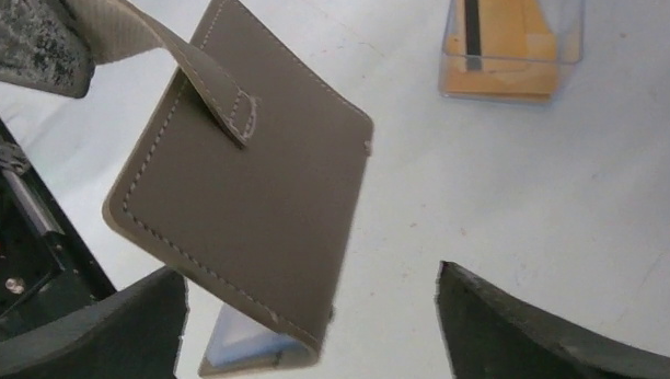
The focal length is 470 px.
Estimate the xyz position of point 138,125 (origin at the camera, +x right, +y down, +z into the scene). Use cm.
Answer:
(-18.8, -6.1, 44.4)

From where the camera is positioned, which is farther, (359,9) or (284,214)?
(359,9)

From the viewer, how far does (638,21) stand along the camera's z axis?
40.7 centimetres

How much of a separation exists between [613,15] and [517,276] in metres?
0.239

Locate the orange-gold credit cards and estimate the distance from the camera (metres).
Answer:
[501,36], 0.410 metres

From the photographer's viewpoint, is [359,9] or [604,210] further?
[359,9]

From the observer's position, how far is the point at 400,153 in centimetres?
39.4

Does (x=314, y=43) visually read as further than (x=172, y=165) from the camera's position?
Yes

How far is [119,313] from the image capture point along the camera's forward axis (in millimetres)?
97

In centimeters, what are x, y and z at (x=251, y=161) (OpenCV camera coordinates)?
(-2.3, -0.7, 12.9)

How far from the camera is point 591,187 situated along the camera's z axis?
36.3 cm

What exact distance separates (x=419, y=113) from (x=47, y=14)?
1.101 feet

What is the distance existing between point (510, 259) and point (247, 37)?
27.9 centimetres

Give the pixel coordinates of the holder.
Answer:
[251,206]

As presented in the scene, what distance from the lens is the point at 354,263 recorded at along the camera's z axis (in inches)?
14.51

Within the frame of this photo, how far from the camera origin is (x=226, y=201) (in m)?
0.118

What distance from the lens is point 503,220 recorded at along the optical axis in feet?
1.193

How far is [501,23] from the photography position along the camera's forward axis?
0.414 m

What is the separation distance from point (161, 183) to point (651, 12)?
45.0 cm
